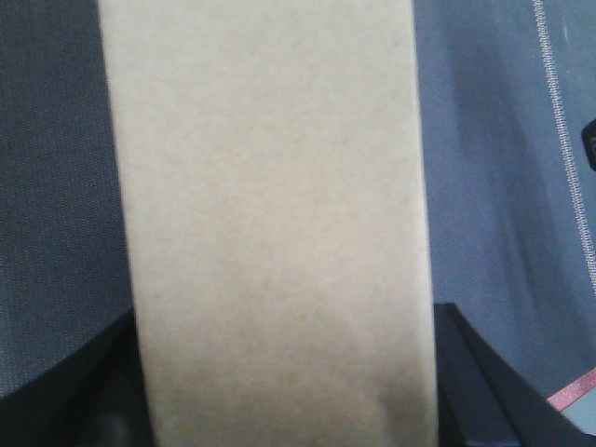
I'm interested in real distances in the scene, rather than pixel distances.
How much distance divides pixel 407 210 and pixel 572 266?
23.27 inches

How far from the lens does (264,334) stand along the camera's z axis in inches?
2.83

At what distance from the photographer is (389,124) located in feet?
0.240

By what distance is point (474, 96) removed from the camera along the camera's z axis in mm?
468

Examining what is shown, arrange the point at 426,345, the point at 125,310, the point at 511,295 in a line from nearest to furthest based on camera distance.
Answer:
1. the point at 426,345
2. the point at 125,310
3. the point at 511,295

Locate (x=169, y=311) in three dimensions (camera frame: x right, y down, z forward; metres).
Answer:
(-0.019, 0.017, 0.073)

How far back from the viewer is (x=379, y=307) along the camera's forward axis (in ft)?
0.236

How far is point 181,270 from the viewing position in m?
0.073

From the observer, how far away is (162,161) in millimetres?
72

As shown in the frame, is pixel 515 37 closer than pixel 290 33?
No

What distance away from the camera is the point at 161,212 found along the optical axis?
73 millimetres

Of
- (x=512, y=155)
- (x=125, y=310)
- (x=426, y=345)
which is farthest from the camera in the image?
(x=512, y=155)

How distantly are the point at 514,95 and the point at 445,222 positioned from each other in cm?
19.8

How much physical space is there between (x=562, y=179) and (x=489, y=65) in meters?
0.195

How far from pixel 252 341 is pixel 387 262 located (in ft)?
0.081

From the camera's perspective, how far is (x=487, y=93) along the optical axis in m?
0.478

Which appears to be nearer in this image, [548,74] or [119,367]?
[119,367]

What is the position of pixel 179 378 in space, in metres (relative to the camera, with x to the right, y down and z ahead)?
(-0.017, 0.028, 0.073)

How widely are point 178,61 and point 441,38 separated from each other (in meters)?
0.434

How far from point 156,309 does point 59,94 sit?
223 millimetres

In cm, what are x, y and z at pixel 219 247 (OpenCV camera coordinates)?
(-1.1, 0.7, 7.3)

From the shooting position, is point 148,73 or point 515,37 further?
point 515,37

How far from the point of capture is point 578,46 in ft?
2.008
